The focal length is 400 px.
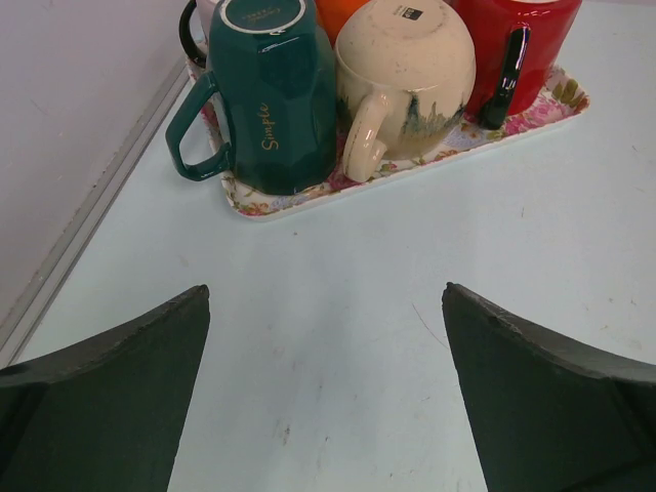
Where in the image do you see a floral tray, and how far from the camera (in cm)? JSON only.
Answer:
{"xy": [548, 103], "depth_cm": 33.4}

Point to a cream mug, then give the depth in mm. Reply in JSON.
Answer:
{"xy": [405, 72], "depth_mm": 239}

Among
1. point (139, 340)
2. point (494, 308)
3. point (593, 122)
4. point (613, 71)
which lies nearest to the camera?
point (139, 340)

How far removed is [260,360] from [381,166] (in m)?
0.166

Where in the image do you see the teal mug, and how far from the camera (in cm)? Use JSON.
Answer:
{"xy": [272, 97], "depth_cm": 22.9}

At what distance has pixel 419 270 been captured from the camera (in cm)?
26.0

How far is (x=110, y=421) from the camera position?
8.3 cm

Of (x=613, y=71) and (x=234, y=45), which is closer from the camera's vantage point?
(x=234, y=45)

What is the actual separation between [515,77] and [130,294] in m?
0.295

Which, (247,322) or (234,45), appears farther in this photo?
(247,322)

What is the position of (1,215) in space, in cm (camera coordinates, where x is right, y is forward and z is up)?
(-24.4, 29.3, 2.5)

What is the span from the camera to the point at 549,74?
340mm

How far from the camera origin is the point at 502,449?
10.1cm

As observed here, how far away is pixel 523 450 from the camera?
3.52 inches

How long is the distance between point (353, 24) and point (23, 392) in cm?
26.4

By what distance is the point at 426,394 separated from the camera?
22.1 centimetres

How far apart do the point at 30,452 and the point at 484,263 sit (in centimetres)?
24.8

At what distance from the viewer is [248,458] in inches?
8.20

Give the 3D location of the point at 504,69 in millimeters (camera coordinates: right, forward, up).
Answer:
(118, 272, 123)

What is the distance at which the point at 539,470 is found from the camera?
3.27 inches
